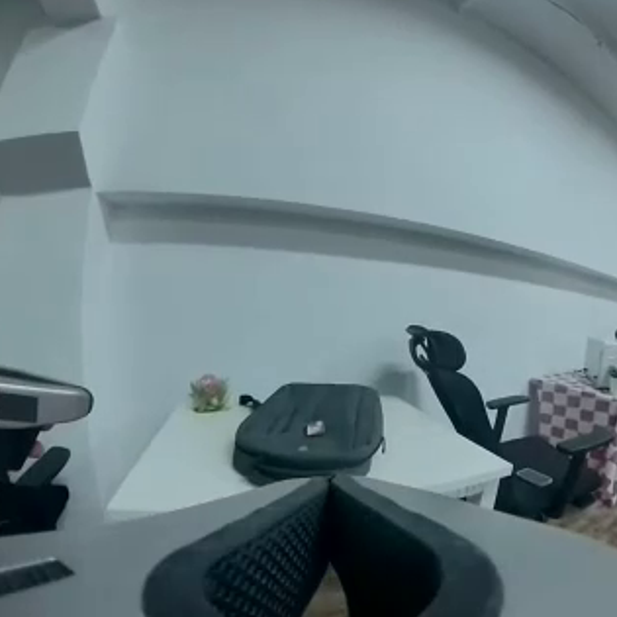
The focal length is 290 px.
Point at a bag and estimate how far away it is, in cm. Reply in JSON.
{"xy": [275, 447], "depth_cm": 54.1}
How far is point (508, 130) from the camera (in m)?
1.343
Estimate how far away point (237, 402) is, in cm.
94.5
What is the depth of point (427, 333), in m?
0.997
